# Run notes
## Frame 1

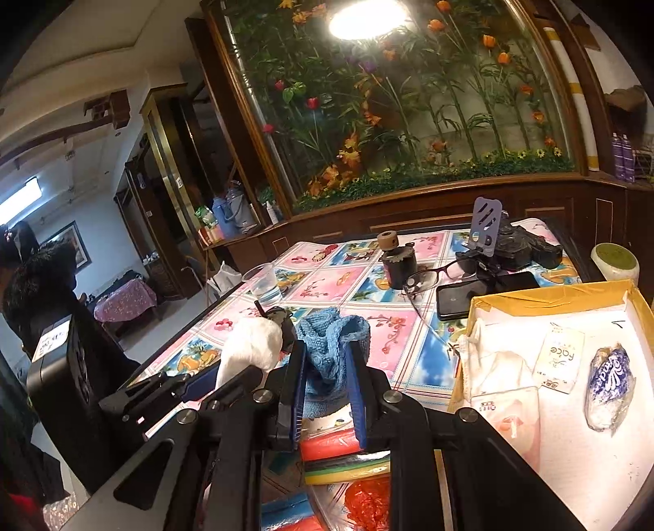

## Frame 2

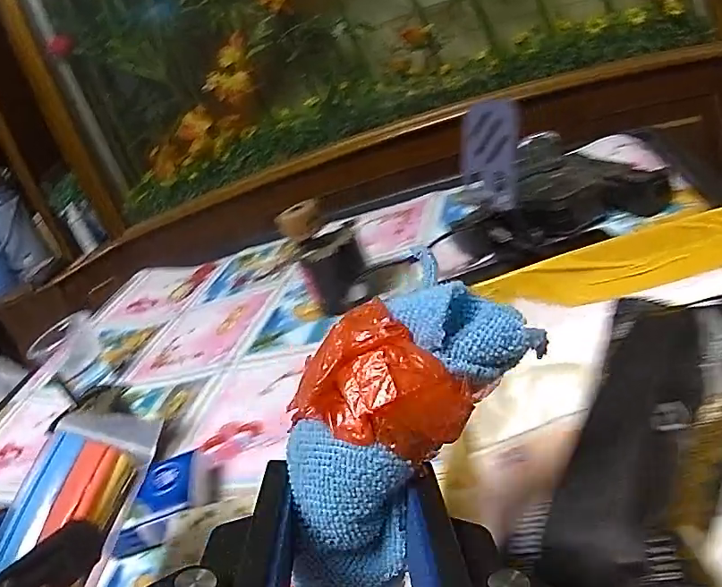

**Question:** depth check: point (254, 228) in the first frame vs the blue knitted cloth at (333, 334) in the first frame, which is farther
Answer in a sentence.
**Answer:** Of the pair point (254, 228) in the first frame and the blue knitted cloth at (333, 334) in the first frame, the one farther out is point (254, 228) in the first frame.

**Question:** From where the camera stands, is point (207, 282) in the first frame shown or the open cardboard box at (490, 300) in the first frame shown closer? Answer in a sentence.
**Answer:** Comparing point (207, 282) in the first frame shown and the open cardboard box at (490, 300) in the first frame shown, the smaller distance from the camera belongs to the open cardboard box at (490, 300) in the first frame shown.

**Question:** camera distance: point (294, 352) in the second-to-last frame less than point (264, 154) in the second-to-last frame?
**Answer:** Yes

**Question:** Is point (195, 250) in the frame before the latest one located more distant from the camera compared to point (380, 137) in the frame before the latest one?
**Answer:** Yes

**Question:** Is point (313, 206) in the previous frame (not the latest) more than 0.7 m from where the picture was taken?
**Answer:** Yes

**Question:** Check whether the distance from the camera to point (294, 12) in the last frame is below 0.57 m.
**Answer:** No

